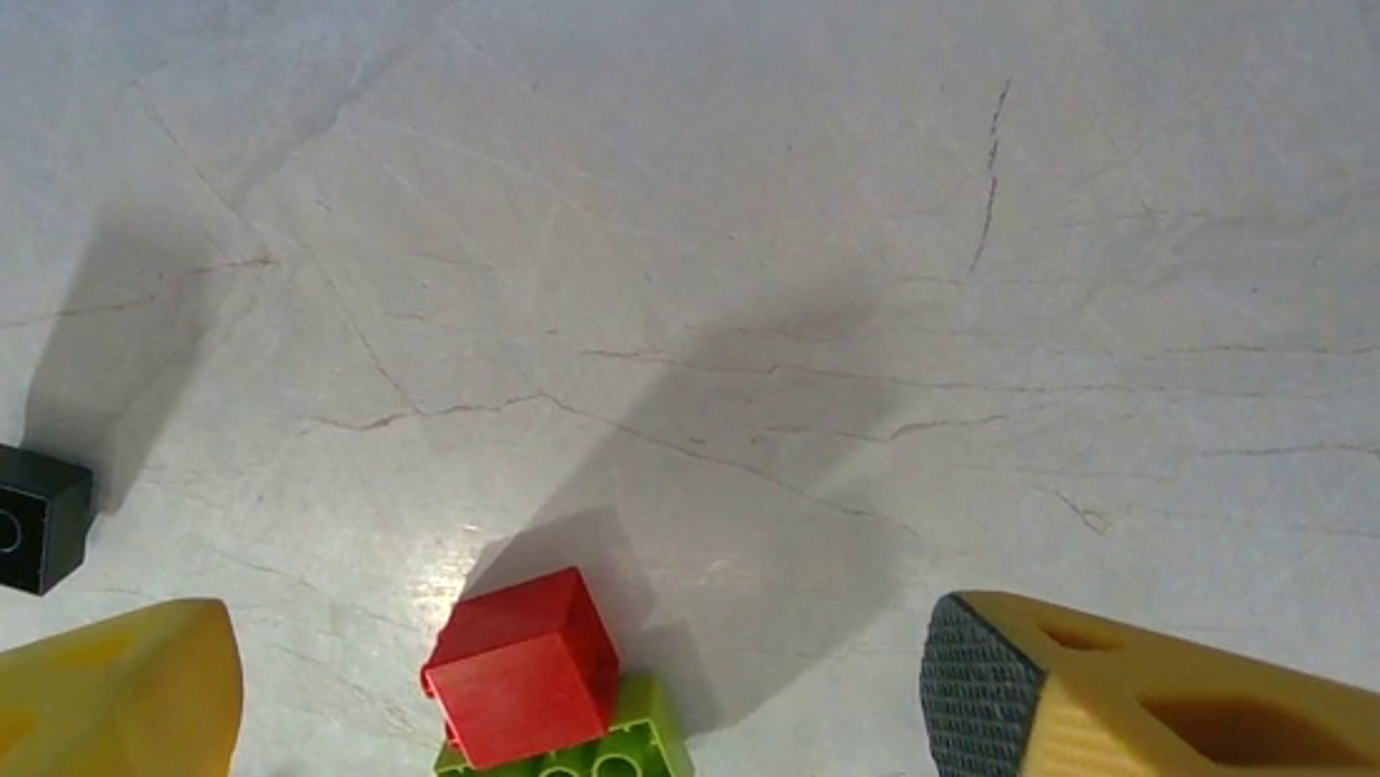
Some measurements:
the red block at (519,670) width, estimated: 0.05 m
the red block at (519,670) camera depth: 0.25 m
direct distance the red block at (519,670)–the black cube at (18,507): 0.14 m
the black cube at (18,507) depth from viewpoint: 0.27 m
